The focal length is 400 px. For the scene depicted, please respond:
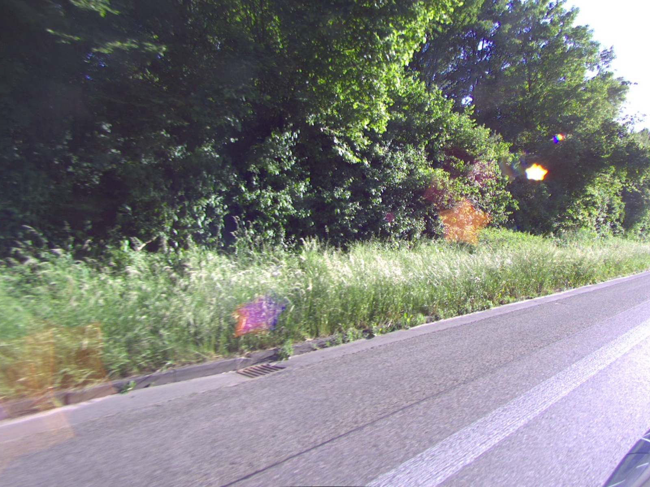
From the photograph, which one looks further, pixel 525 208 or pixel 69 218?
pixel 525 208

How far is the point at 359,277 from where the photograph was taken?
784cm

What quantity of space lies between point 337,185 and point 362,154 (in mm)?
1532

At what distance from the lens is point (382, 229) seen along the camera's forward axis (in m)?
12.7

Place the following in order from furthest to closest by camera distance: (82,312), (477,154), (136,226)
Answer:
(477,154) → (136,226) → (82,312)

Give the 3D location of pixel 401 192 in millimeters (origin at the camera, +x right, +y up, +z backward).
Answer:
(2476, 1579, -13040)

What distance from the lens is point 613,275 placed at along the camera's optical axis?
55.8 feet

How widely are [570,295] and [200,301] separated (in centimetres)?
1016

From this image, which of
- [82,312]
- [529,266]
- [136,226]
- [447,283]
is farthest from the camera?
[529,266]

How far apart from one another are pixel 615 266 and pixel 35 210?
2045 centimetres

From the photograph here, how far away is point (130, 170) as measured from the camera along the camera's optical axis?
7912 millimetres

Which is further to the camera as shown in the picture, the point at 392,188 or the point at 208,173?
the point at 392,188

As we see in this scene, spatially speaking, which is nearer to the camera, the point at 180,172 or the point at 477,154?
the point at 180,172

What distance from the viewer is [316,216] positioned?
11.0 metres

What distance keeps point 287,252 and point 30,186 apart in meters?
5.39

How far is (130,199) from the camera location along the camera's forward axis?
8200mm

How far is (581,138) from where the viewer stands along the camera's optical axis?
81.1 feet

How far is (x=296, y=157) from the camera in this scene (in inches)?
455

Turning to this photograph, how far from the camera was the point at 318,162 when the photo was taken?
12.1m

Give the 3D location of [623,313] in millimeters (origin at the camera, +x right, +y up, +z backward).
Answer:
(6299, -1420, -8440)

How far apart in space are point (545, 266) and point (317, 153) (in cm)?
833

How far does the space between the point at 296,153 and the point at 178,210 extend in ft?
11.4

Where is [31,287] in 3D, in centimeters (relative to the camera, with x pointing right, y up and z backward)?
(-387, -55, -537)
